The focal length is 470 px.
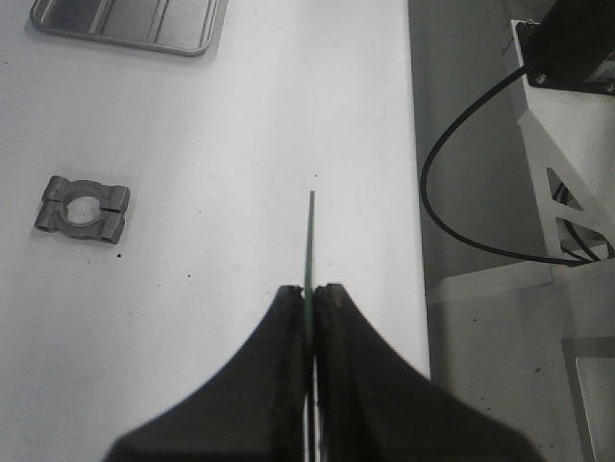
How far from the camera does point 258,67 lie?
1.346 feet

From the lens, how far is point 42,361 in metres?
0.28

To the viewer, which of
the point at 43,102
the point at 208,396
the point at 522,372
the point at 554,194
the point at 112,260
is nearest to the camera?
the point at 208,396

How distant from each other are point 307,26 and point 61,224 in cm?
27.5

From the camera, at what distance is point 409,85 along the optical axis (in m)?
0.43

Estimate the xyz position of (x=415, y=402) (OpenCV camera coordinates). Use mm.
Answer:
(15, 28, 68)

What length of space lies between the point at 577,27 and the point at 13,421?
0.50 meters

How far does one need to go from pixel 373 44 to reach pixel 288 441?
0.43 meters

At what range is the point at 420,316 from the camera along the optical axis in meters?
0.33

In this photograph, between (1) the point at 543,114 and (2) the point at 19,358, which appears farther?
(1) the point at 543,114

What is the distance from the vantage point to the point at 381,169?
1.250ft

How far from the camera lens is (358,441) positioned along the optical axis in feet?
0.21

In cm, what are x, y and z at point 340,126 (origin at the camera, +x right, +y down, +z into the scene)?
(2.7, -7.0, 39.5)

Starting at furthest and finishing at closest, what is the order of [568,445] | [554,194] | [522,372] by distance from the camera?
[522,372]
[568,445]
[554,194]

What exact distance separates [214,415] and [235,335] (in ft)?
0.83

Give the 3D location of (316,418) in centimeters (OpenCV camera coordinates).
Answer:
(0.2, 4.1, 9.4)

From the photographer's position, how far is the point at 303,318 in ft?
0.36

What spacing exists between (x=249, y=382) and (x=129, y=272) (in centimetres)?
26.4

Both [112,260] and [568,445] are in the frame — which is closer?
[112,260]

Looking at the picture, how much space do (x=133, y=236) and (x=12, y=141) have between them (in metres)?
0.12

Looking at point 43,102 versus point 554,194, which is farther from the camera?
point 554,194

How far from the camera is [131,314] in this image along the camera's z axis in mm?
303

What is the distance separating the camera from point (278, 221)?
34.7 centimetres
